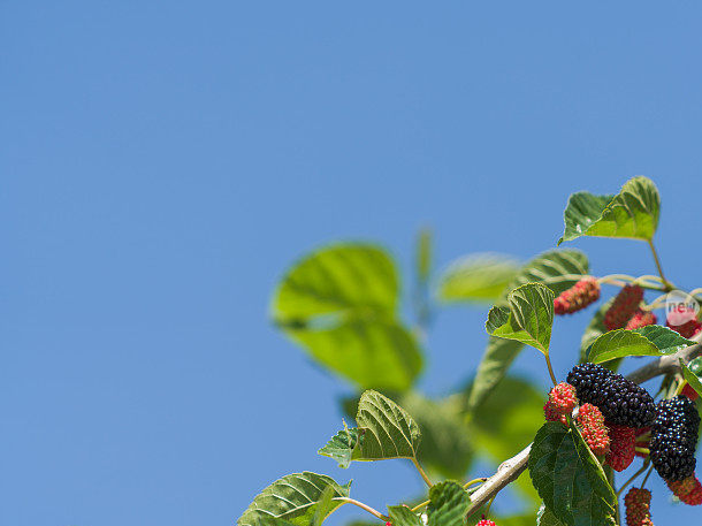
Query: What is the longest dimension of the mulberry near <612, 395>? Use centimeters.
Result: 2.7 centimeters
Query: To grasp the mulberry near <612, 395>, what opening width is needed? Use centimeters.
Result: 1.2 centimeters
Query: What gripper opening do I need for the black mulberry near <674, 439>? Use centimeters.
Result: 1.3 centimeters
